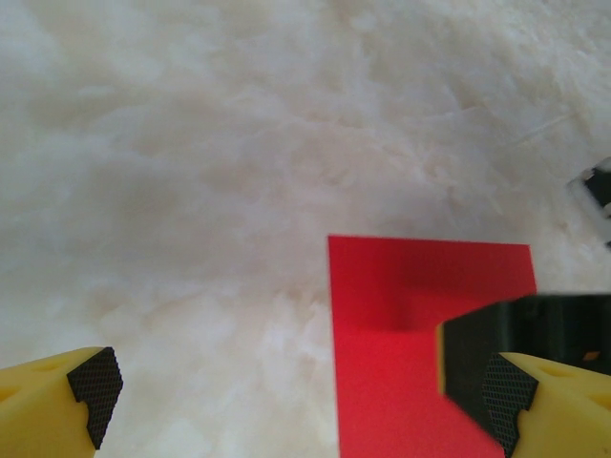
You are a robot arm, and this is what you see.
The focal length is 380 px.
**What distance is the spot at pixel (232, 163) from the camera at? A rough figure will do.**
21 cm

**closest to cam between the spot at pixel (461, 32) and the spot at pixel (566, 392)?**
the spot at pixel (566, 392)

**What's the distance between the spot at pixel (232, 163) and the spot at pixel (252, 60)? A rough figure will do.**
7 cm

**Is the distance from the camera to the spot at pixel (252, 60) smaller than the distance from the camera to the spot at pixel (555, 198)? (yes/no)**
yes

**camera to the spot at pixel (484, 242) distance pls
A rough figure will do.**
29 cm

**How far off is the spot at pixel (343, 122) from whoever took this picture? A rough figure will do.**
25 cm

